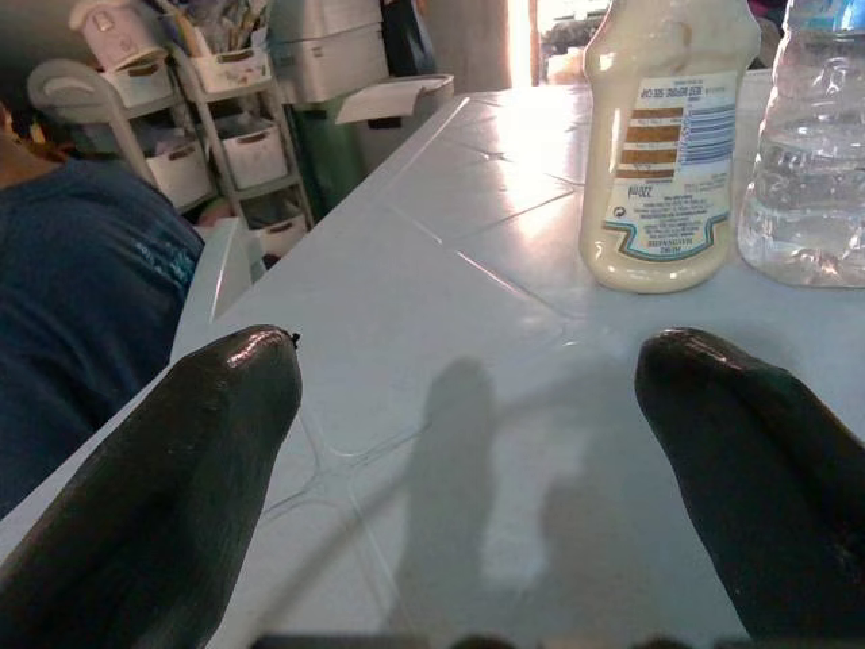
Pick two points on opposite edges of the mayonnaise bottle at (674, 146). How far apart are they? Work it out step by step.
True size ≈ 5.3 cm
Edges: (590, 142), (734, 149)
Apparent size = sqrt((734 - 590)^2 + (149 - 142)^2) = 144 px
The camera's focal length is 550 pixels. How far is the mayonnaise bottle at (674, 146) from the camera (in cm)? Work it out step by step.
Distance = focal length * true size / apparent size = 550 * 5.3 / 144 = 20.2 cm
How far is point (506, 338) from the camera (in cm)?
22.0
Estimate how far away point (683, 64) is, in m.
0.18
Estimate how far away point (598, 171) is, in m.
0.22
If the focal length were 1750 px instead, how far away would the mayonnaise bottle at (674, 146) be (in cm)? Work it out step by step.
Distance = focal length * true size / apparent size = 1750 * 5.3 / 144 = 64.4 cm
